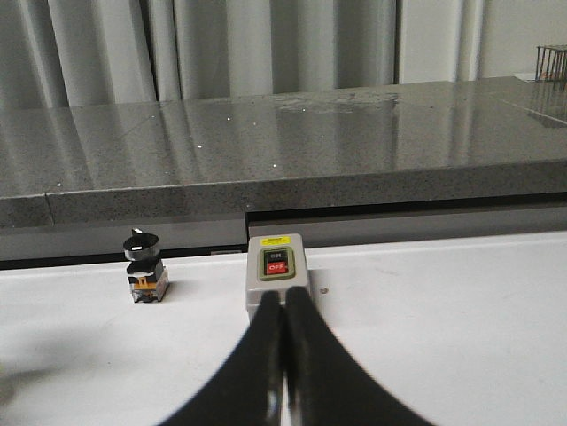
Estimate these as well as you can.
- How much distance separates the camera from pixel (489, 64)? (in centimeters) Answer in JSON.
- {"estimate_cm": 106.7}
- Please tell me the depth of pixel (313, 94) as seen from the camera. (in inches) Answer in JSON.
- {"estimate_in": 40.6}
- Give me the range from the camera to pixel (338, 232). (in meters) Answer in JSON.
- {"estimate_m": 0.538}
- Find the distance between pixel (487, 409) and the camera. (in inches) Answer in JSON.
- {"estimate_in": 12.2}
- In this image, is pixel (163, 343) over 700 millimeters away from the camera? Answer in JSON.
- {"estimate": false}
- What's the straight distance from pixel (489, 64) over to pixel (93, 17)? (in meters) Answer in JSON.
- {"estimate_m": 0.953}
